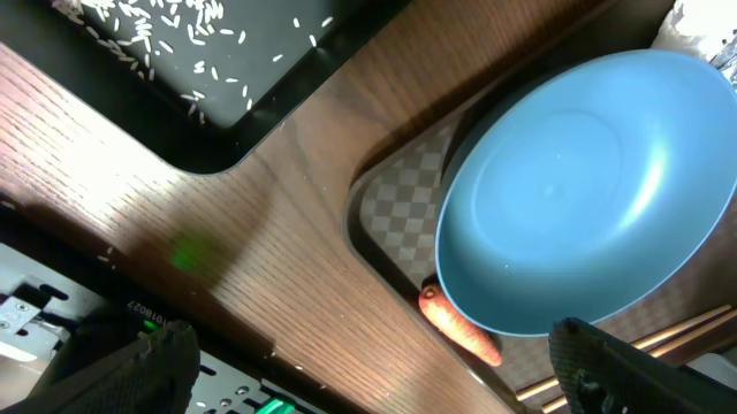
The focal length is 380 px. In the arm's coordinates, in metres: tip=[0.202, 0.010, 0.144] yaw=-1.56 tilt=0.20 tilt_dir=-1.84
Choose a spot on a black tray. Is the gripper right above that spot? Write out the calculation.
Black tray: at (203, 150)
Where the gripper would land: (321, 141)
Error right in the picture ≈ -0.063 m
Error up in the picture ≈ 0.005 m (measured in the arm's xy plane; from this camera angle, the point appears below the landing spot)
Picture right, in the arm's axes = (cos(yaw), sin(yaw)) = (cos(-1.56), sin(-1.56)) = (0.011, -1.000)
Picture up, in the arm's axes = (-sin(yaw), cos(yaw)) = (1.000, 0.011)
Move = error right × picture right + error up × picture up = -0.063 × (0.011, -1.000) + 0.005 × (1.000, 0.011) = (0.004, 0.063) m
Goal = tip + move = (0.202, 0.010) + (0.004, 0.063) = (0.206, 0.073) m
Length of the move = √(0.004² + 0.063²) = 0.063 m
Lined up (within 0.02 m)? 0.063 ≥ 0.02, so no
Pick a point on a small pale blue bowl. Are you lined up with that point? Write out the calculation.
Small pale blue bowl: at (594, 177)
Where the gripper would land: (321, 141)
Error right in the picture ≈ 0.194 m
Error up in the picture ≈ -0.034 m
Picture right, in the arm's axes = (cos(yaw), sin(yaw)) = (cos(-1.56), sin(-1.56)) = (0.011, -1.000)
Picture up, in the arm's axes = (-sin(yaw), cos(yaw)) = (1.000, 0.011)
Move = error right × picture right + error up × picture up = 0.194 × (0.011, -1.000) + (-0.034) × (1.000, 0.011) = (-0.032, -0.194) m
Goal = tip + move = (0.202, 0.010) + (-0.032, -0.194) = (0.170, -0.184) m
Length of the move = √((-0.032)² + (-0.194)²) = 0.197 m
Lined up (within 0.02 m)? 0.197 ≥ 0.02, so no
